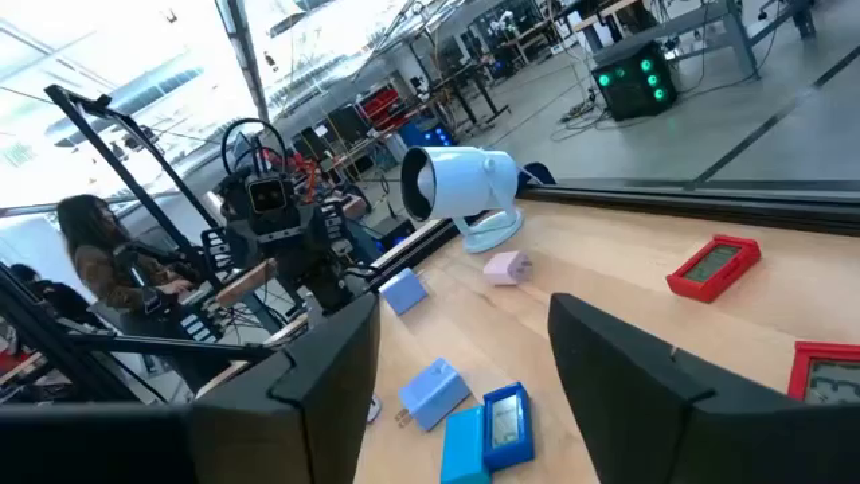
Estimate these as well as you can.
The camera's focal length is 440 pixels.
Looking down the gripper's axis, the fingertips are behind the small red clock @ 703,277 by 21 centimetres.
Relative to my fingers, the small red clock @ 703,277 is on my right.
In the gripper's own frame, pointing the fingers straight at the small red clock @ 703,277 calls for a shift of 20 centimetres to the right and 9 centimetres down.
